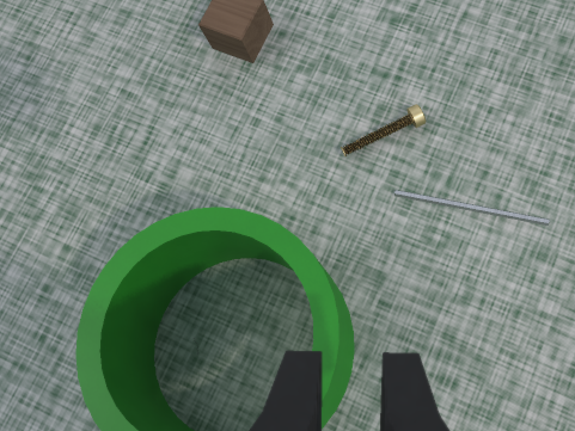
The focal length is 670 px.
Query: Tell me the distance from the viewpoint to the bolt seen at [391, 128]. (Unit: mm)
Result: 287 millimeters
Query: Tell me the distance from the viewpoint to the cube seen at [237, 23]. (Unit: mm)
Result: 298 millimeters
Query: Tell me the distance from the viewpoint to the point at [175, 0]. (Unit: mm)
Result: 334 millimeters
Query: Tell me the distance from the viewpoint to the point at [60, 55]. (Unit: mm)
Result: 338 millimeters
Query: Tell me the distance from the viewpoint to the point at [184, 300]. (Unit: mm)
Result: 291 millimeters
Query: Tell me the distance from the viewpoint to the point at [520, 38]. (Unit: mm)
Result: 292 millimeters
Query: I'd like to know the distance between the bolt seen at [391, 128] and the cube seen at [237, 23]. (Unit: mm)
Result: 82 millimeters
